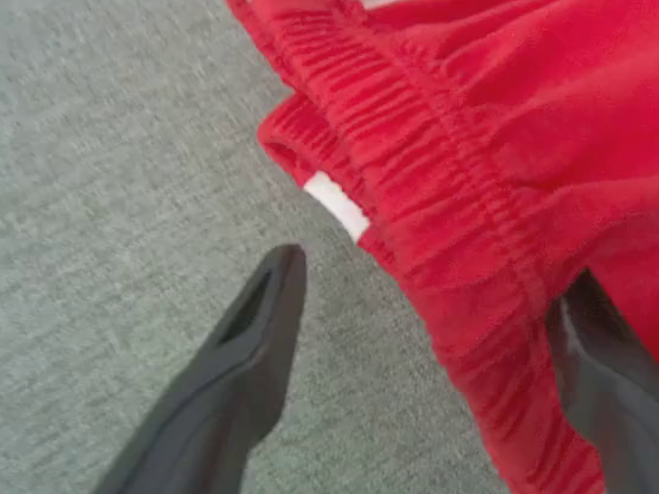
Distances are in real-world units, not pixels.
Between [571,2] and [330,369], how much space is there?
0.099 meters

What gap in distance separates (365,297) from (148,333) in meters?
0.049

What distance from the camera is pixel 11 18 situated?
0.558 ft

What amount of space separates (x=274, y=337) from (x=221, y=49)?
94mm

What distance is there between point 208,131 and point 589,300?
10.2 centimetres

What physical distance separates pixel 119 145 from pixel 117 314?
1.62 inches

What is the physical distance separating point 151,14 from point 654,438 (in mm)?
154

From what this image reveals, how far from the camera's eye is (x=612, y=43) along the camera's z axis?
0.378ft

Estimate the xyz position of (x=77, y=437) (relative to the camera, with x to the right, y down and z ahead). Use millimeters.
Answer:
(-54, 41, 145)

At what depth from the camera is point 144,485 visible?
0.070 metres

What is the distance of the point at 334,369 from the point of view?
140 millimetres

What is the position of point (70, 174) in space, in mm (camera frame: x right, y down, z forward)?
(-62, -18, 155)

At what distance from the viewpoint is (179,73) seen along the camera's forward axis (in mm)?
156

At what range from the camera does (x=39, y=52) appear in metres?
0.165

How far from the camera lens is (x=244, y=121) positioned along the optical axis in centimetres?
15.1

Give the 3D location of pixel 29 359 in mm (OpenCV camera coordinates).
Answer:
(-66, 25, 149)

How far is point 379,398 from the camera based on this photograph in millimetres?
138

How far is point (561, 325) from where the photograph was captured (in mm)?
86
